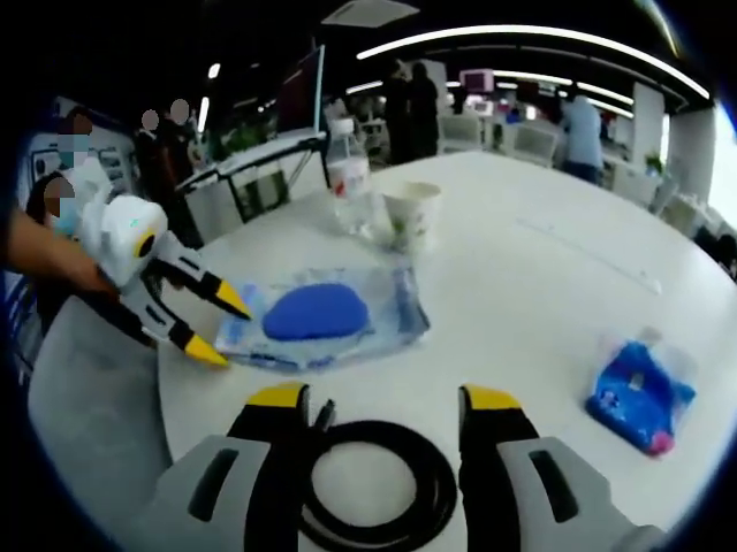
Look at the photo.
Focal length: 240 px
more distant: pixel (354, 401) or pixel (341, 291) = pixel (341, 291)
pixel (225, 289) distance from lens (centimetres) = 22.0
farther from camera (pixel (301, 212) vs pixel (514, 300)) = pixel (301, 212)
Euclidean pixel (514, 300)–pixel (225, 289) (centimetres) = 30.7
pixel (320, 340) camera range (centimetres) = 22.1
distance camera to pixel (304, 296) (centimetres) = 26.1
